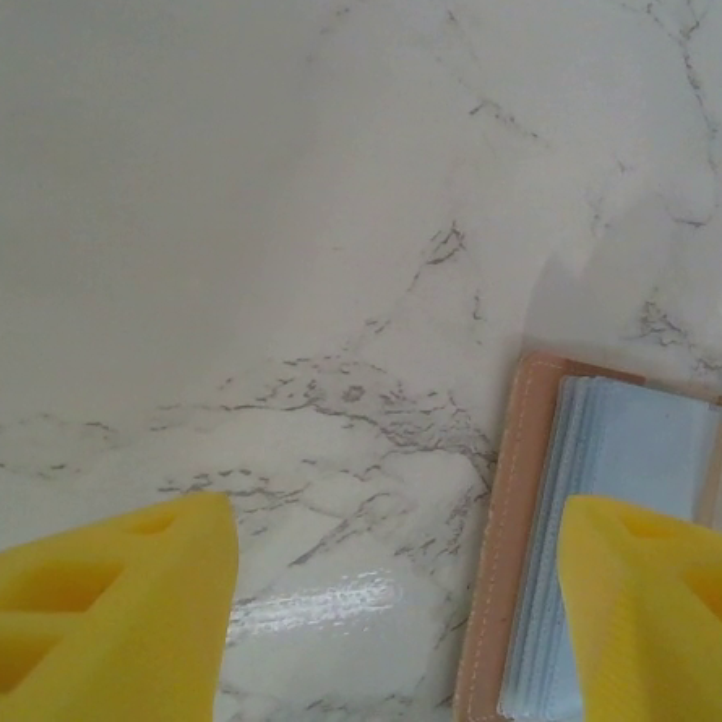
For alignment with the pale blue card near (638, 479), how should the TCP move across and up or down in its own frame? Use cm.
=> 7 cm to the right; 6 cm down
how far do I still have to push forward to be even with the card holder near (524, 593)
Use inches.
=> around 2 in
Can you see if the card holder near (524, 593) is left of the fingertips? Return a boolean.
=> false
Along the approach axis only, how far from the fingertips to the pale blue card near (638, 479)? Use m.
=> around 0.07 m
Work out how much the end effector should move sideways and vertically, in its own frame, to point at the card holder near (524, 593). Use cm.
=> 3 cm to the right; 7 cm down
